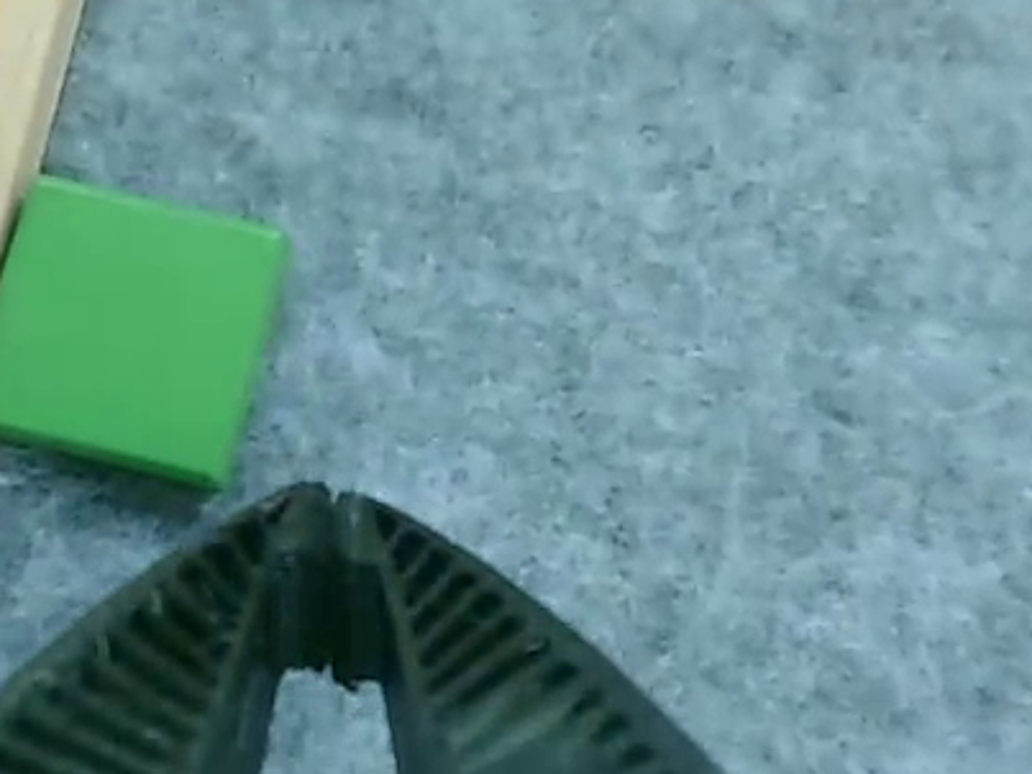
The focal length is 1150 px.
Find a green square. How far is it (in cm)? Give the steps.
Position in the image: (126, 326)
Endpoints: (93, 460), (156, 201)
Size in the image = √((156 − 93)² + (460 − 201)²) = 267 px
True size ≈ 3.5 cm
Depth = focal length × true size / size in the image = 1150 × 3.5 / 267 = 15.1 cm
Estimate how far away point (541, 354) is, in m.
0.162
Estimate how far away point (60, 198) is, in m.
0.156
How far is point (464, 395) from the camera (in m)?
0.160
